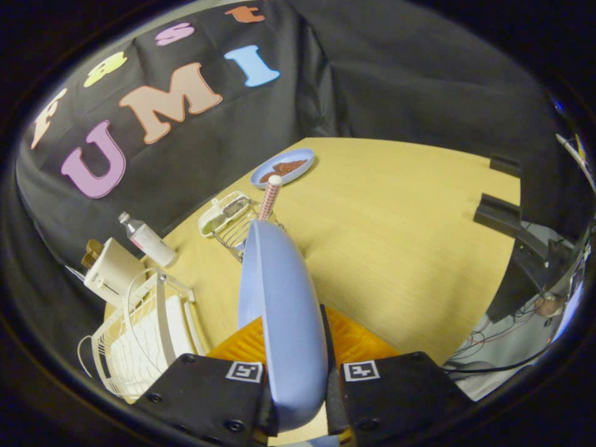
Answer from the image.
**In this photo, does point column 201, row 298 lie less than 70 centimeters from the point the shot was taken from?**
yes

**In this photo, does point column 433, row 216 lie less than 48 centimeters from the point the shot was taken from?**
yes

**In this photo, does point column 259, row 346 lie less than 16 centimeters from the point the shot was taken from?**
yes

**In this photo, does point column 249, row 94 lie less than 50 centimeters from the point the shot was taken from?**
no

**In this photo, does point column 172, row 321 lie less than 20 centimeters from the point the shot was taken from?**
no

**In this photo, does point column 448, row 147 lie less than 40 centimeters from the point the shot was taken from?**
no

